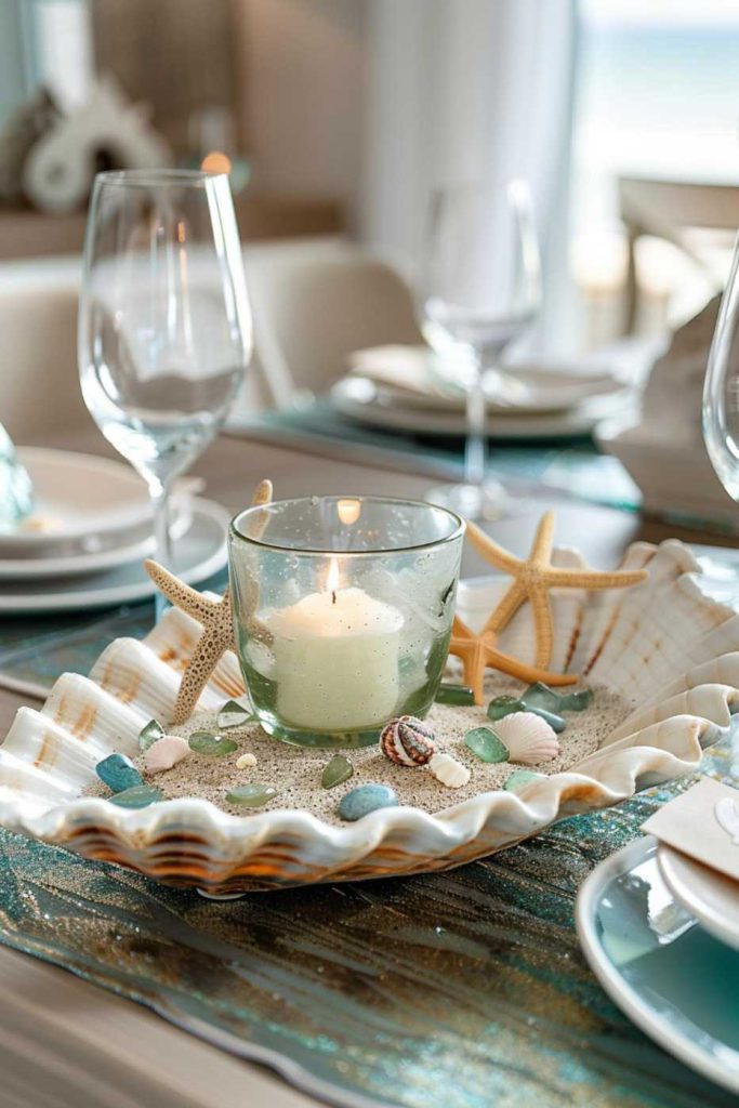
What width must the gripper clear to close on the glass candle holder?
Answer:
87 millimeters
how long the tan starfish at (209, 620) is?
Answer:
103 millimeters
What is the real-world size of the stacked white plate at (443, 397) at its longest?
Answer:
208 millimeters
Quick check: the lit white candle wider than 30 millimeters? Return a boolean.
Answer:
true
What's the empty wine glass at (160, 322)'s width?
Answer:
80 millimeters
